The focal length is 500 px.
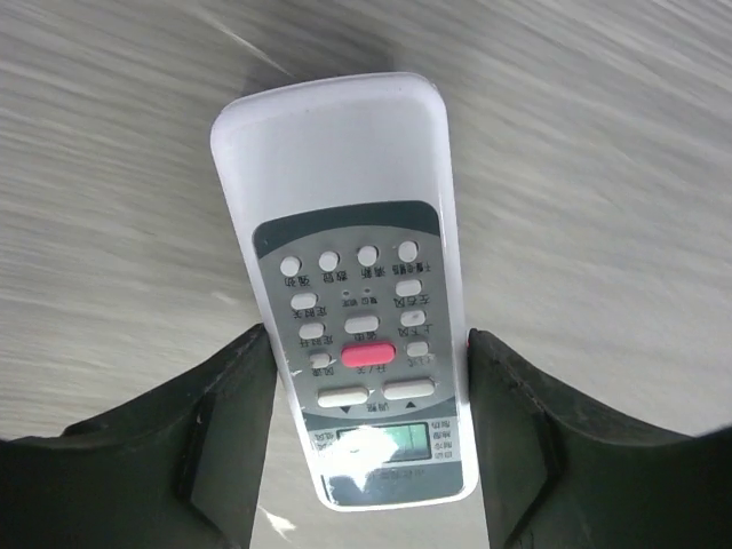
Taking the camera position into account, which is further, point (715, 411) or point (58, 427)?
point (715, 411)

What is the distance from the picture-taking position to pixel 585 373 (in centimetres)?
20.3

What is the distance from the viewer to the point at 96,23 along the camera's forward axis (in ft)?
0.37

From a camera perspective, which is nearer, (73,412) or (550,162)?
(550,162)

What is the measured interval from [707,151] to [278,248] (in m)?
0.14

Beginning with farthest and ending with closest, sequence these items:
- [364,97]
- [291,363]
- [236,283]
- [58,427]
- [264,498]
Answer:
[264,498] → [58,427] → [236,283] → [291,363] → [364,97]

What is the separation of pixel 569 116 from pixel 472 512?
0.20 metres

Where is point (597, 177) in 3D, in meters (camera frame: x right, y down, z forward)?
(0.073, -0.030, 0.153)

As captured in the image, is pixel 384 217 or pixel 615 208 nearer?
pixel 384 217

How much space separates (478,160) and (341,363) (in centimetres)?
7.0

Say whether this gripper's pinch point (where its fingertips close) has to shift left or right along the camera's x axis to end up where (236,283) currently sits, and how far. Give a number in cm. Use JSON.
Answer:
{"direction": "left", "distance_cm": 4.1}

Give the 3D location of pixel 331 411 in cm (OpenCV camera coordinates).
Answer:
(-1.0, 3.9, 14.1)

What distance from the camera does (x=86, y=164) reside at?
0.419 ft

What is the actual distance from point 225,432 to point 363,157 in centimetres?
6.3

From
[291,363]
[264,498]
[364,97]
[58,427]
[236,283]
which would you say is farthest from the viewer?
[264,498]

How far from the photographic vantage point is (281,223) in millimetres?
116

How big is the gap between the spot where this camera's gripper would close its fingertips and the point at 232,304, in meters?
0.04

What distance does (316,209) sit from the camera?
0.374 feet

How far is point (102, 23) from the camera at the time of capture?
11.2 cm

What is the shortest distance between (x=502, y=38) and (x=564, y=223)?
64mm

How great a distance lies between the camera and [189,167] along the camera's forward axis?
0.13 meters

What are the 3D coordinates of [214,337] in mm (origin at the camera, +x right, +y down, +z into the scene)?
(-50, 21, 164)

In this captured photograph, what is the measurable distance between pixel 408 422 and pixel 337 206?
67 mm

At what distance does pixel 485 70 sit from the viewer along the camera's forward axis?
13.0 centimetres

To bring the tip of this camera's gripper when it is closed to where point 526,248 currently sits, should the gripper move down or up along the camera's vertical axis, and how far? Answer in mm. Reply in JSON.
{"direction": "up", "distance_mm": 27}

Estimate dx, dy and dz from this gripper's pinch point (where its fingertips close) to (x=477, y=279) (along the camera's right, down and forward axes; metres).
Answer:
(0.037, -0.017, 0.018)

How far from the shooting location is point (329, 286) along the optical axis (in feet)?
0.40
